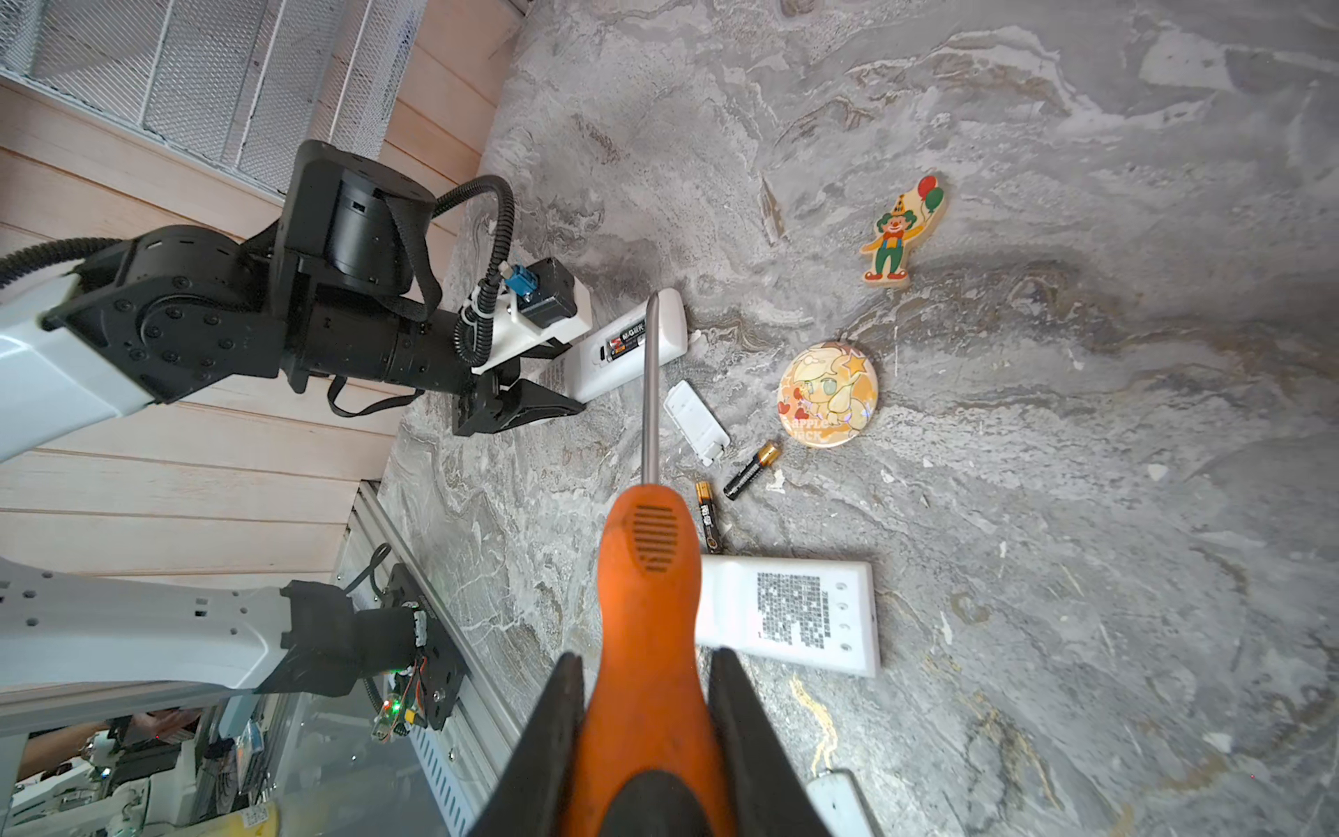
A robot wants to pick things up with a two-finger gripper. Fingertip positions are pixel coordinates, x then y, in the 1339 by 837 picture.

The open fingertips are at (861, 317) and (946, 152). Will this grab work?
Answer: Yes

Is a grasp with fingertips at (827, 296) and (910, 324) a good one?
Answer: No

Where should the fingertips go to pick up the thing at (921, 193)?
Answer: [[859, 229], [951, 245]]

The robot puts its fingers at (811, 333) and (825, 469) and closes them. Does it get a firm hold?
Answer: Yes

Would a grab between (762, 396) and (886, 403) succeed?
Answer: No

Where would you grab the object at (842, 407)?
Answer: [[814, 334], [838, 467]]

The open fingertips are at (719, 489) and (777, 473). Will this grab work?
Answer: No

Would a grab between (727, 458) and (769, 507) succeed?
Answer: Yes

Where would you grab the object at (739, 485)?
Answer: [[741, 453], [772, 492]]

